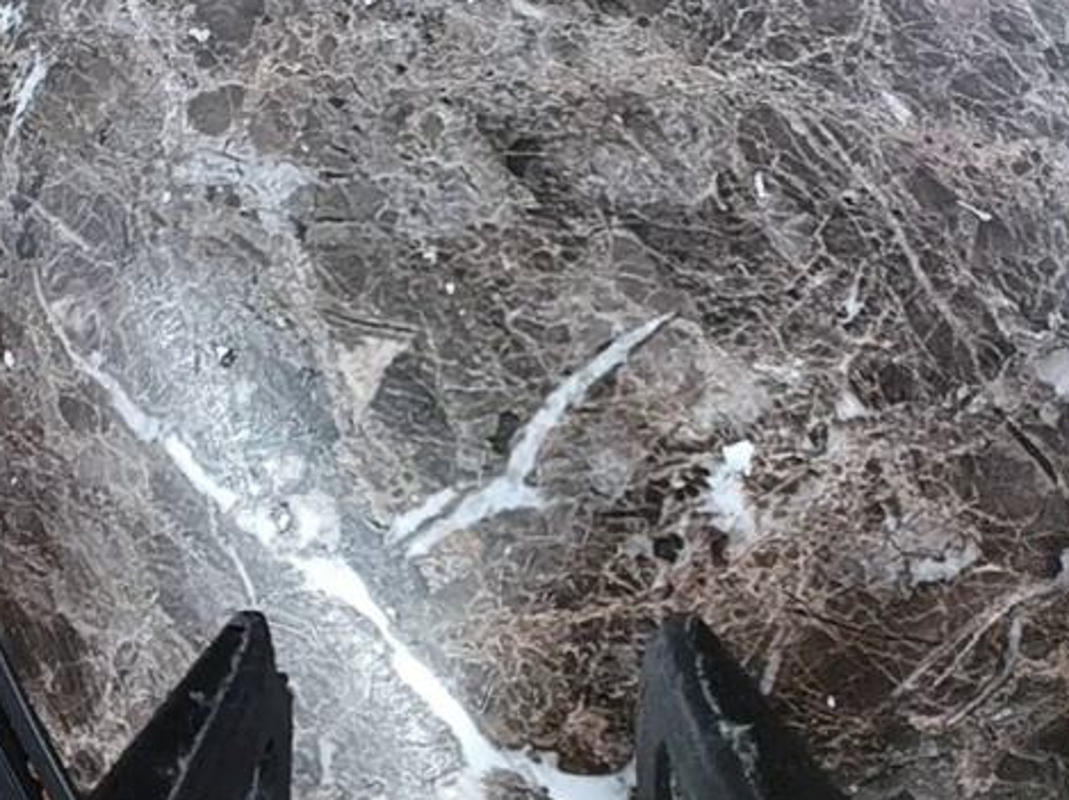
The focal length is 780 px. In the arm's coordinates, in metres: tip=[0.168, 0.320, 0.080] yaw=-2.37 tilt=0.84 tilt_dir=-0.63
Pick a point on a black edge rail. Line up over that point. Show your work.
Black edge rail: pixel (7, 778)
Spot straight below the gripper: (537, 617)
Error right in the image ≈ -0.141 m
Error up in the image ≈ -0.054 m
Image right, in the arm's axes = (cos(yaw), sin(yaw)) = (cos(-2.37), sin(-2.37)) = (-0.717, -0.697)
Image up, in the arm's axes = (-sin(yaw), cos(yaw)) = (0.697, -0.717)
Move = error right × image right + error up × image up = -0.141 × (-0.717, -0.697) + (-0.054) × (0.697, -0.717) = (0.063, 0.137) m
Goal = tip + move = (0.168, 0.320) + (0.063, 0.137) = (0.231, 0.457) m
Length of the move = √(0.063² + 0.137²) = 0.151 m
Lined up before the move (within 0.02 m)? 0.151 ≥ 0.02, so no
